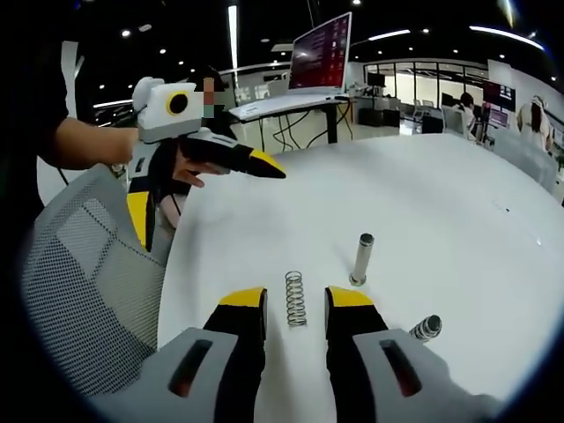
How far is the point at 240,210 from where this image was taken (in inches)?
11.62

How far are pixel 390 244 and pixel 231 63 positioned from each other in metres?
6.025

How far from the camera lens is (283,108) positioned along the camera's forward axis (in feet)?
1.126

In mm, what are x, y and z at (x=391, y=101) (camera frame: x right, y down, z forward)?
(2879, -2998, 4101)

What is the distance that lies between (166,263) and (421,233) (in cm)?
35.1

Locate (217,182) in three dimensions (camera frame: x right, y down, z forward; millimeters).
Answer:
(-167, -57, 406)

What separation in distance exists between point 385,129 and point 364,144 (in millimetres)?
4553

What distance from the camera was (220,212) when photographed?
29.8 centimetres

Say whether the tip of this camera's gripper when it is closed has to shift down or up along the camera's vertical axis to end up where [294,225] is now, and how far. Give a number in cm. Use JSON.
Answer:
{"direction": "up", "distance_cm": 3.9}

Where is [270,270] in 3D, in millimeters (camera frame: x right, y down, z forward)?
(-21, 66, 190)

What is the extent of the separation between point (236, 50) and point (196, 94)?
18.201ft

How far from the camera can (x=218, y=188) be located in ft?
1.239

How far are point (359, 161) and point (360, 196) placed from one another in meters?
0.158

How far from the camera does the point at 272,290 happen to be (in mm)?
169

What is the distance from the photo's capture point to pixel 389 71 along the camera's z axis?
396.9cm

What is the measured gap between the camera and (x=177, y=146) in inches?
7.48

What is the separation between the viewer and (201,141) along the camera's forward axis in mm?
193

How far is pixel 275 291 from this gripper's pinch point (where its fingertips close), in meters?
0.049

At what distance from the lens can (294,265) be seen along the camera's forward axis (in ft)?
0.628

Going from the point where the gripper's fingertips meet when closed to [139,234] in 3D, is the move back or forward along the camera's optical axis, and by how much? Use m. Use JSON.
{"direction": "back", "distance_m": 0.029}

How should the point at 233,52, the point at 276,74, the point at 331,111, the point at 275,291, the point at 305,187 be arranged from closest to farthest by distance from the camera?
the point at 275,291
the point at 305,187
the point at 331,111
the point at 233,52
the point at 276,74

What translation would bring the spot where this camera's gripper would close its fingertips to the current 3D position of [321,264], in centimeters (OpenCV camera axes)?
(2.9, -0.2, 6.3)

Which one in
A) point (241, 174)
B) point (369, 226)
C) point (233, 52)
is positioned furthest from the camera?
point (233, 52)

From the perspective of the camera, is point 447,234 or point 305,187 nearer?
point 447,234

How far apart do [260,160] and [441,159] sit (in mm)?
510

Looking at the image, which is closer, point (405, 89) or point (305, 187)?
point (305, 187)
